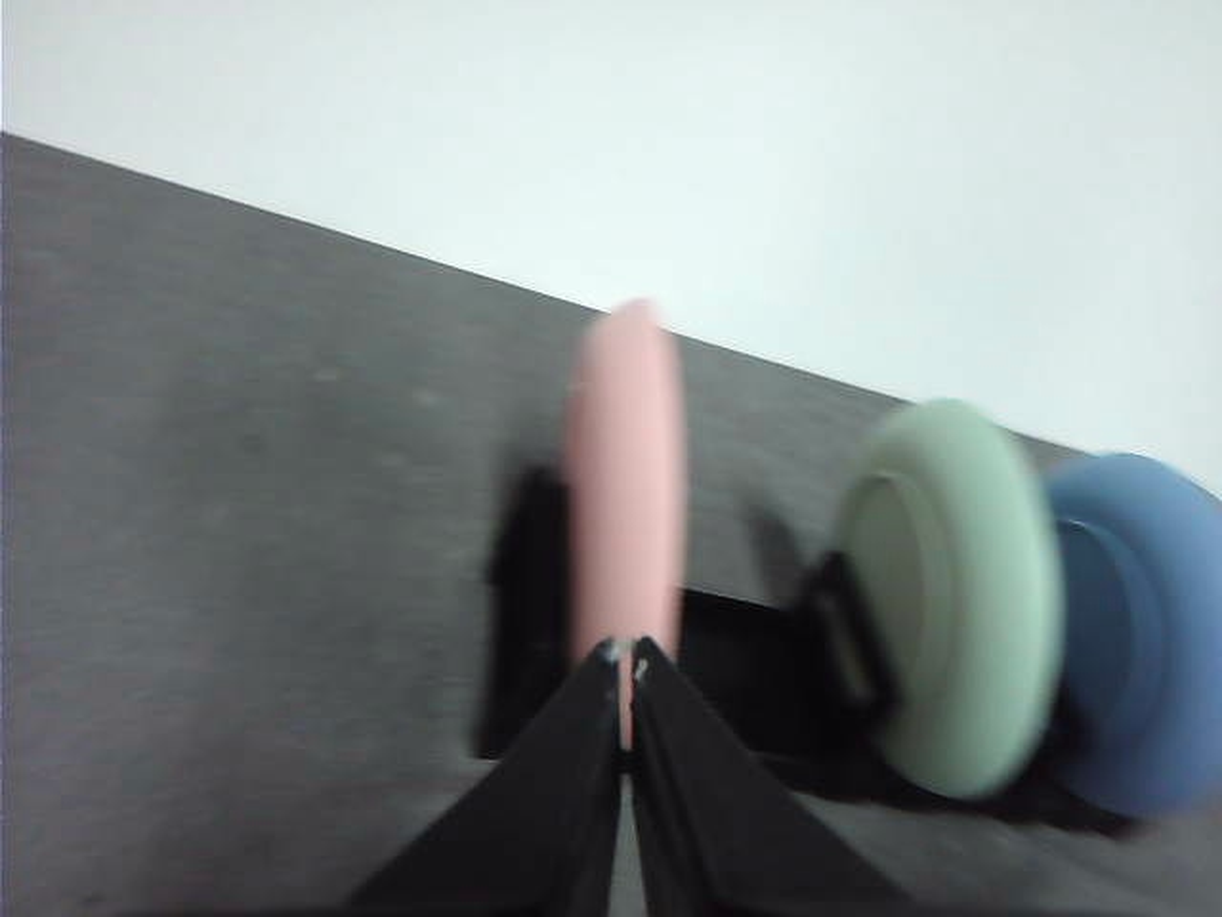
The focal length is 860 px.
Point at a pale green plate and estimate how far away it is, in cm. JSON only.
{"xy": [944, 526], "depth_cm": 38.5}
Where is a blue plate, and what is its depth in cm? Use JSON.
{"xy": [1138, 530], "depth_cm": 43.0}
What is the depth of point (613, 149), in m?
0.696
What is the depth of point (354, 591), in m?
0.436
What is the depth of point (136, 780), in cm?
32.9
